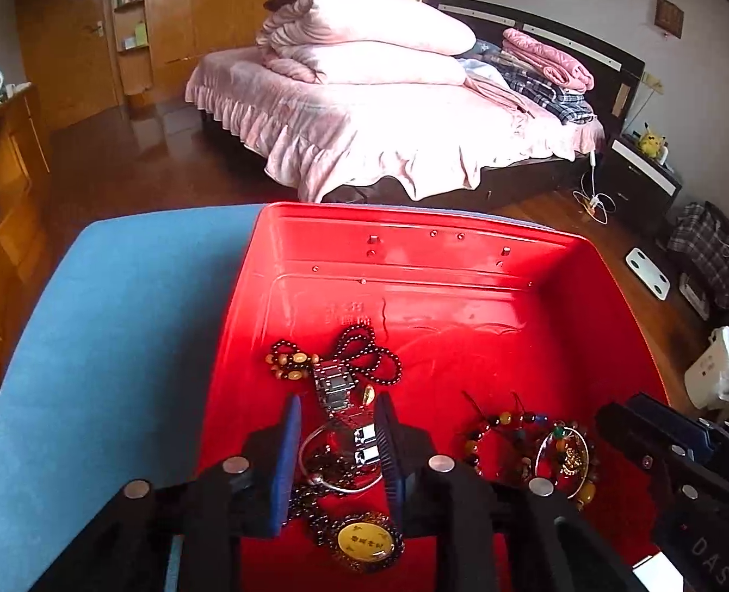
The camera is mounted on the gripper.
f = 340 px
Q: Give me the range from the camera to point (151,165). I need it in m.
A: ~1.475 metres
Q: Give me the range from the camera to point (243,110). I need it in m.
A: ~1.069 metres
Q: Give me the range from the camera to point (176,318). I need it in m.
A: ~0.212 metres
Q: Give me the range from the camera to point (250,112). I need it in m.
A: ~1.008 metres
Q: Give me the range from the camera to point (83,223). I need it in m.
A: ~1.104 metres
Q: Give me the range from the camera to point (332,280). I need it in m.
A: ~0.249 metres
